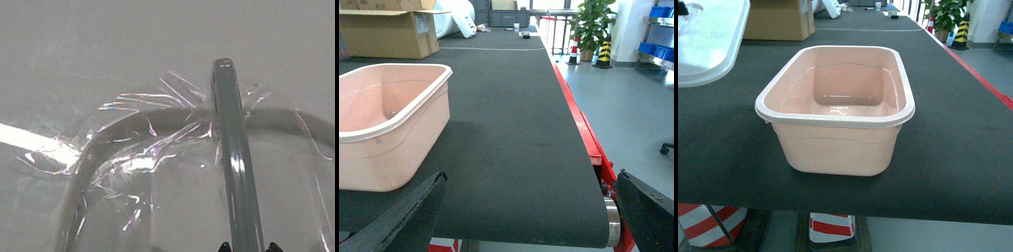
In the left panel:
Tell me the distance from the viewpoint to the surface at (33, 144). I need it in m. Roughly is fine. 0.15m
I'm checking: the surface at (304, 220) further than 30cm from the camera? No
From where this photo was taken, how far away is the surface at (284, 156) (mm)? 148mm
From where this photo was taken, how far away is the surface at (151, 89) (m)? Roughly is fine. 0.17m
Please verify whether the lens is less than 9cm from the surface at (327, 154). No
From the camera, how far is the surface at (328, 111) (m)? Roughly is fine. 0.16m
